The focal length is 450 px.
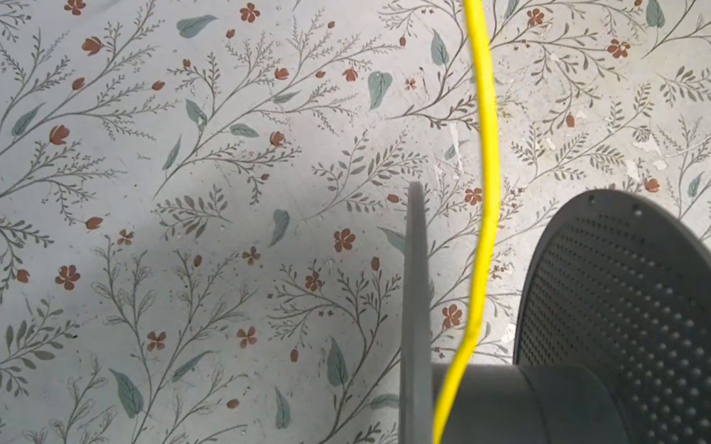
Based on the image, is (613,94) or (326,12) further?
(326,12)

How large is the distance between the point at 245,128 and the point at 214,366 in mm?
168

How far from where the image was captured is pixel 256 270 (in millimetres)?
346

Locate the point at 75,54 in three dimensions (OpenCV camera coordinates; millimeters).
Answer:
(-221, -126, 401)

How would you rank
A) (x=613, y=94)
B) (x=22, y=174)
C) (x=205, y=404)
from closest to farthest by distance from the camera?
(x=205, y=404), (x=613, y=94), (x=22, y=174)

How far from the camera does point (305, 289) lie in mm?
339

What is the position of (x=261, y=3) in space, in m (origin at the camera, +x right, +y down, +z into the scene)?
(-0.076, -0.173, 0.400)

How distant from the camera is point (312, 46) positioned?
1.267 ft

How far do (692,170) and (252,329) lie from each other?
36.0 cm

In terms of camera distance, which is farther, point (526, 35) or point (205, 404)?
point (526, 35)

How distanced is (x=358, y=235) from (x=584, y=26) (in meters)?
0.26

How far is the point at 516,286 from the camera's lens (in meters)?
0.32

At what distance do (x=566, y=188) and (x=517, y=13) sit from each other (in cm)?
15.2

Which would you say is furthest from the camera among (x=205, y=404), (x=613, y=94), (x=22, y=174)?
(x=22, y=174)

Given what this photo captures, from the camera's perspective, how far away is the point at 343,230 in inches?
13.67

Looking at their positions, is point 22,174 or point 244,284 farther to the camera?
point 22,174

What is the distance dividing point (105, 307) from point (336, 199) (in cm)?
17.8

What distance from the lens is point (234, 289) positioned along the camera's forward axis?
0.34 m

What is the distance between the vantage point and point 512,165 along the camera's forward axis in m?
0.35

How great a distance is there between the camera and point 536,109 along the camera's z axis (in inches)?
14.01

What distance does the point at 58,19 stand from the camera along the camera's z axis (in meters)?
0.41

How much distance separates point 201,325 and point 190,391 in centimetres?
4.2

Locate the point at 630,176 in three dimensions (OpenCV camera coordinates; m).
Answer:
(0.220, -0.034, 0.336)
